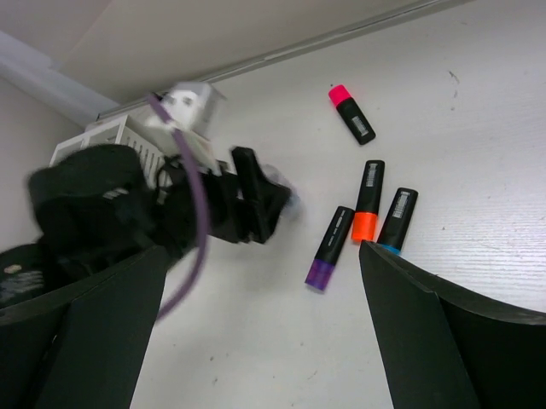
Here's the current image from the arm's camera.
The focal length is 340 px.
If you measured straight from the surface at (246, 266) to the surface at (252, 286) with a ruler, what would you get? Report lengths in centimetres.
approximately 3.0 centimetres

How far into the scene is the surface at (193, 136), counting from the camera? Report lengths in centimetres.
approximately 27.1 centimetres

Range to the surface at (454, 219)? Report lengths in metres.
approximately 0.358 metres

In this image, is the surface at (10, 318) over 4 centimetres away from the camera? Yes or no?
yes

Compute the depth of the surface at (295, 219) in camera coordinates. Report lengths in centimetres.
approximately 45.5 centimetres

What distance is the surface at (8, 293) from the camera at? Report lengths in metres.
approximately 0.211 metres

